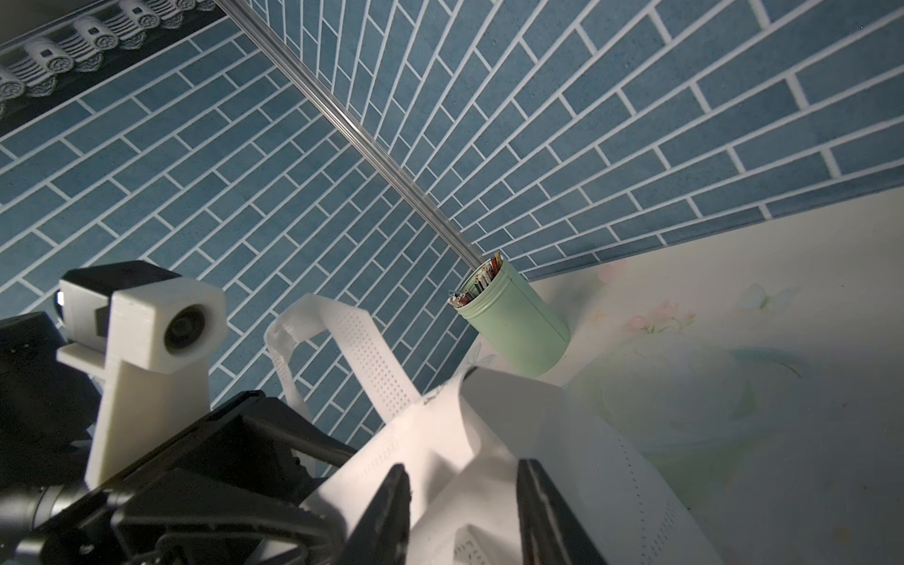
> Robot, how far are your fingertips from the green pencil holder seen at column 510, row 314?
Distance is 37.6 centimeters.
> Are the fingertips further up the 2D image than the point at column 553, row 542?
Yes.
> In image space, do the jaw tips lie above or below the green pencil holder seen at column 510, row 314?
The jaw tips appear below the green pencil holder seen at column 510, row 314 in the picture.
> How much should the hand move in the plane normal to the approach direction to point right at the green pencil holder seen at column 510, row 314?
Move 7.5 centimeters right and 14.5 centimeters down.
